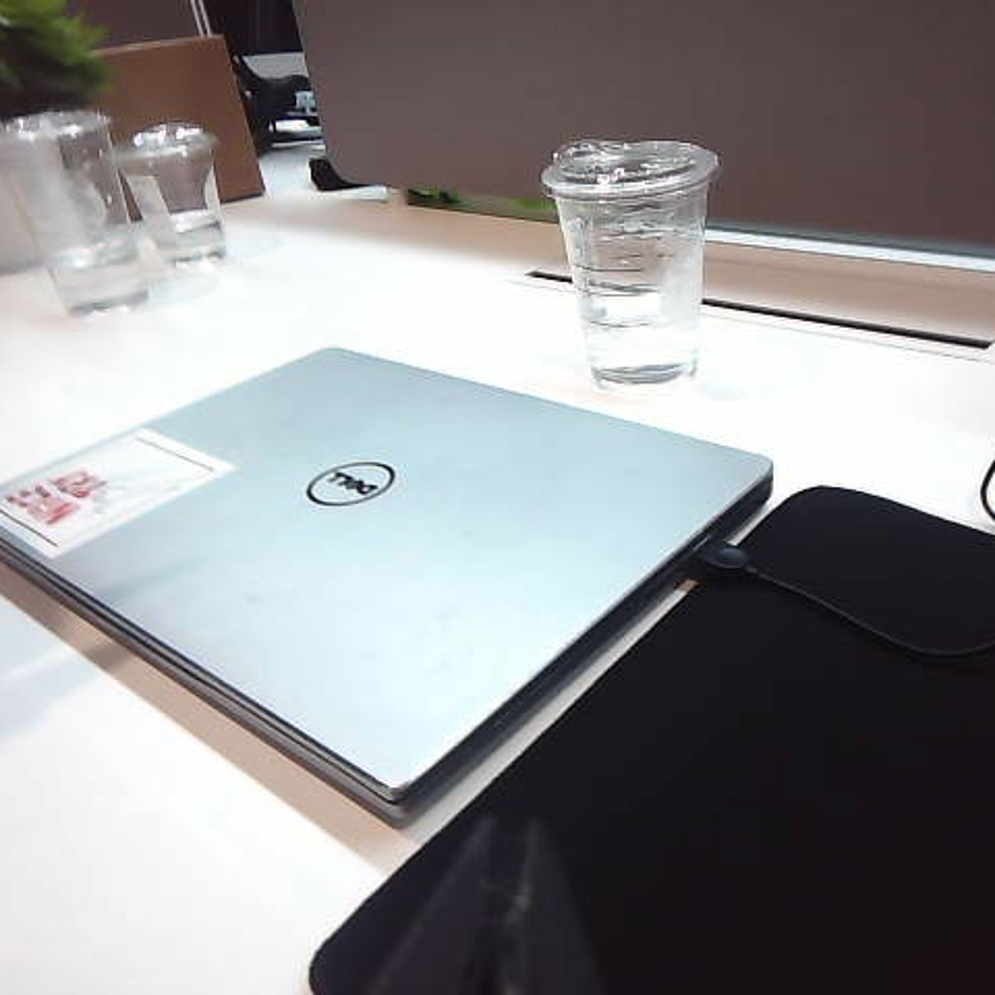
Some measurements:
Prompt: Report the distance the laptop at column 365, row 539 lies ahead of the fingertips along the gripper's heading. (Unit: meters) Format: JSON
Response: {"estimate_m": 0.261}

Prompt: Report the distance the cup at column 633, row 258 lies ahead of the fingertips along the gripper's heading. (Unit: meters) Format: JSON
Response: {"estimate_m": 0.428}

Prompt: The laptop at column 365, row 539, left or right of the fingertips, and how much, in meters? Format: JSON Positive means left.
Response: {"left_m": 0.095}

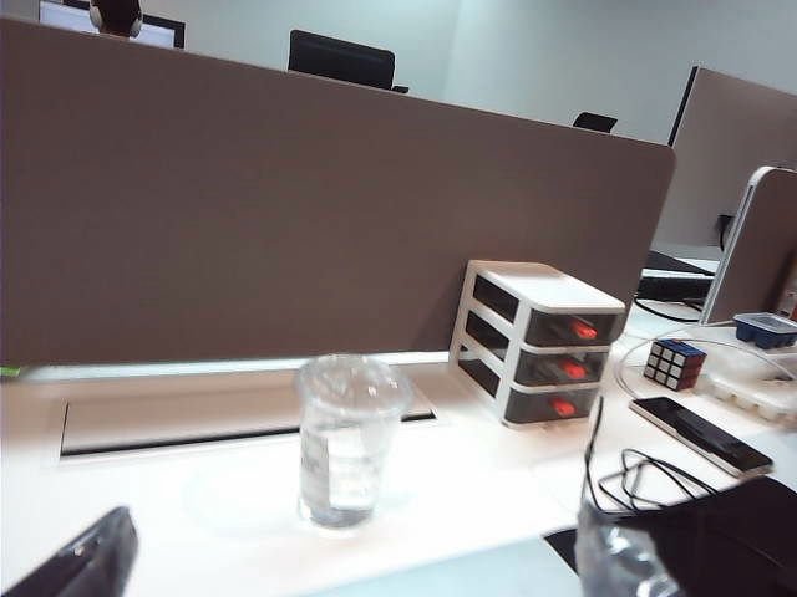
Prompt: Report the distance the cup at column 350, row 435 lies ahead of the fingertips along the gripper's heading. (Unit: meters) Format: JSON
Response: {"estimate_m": 0.252}

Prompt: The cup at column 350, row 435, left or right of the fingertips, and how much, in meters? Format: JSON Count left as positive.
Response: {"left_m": 0.037}

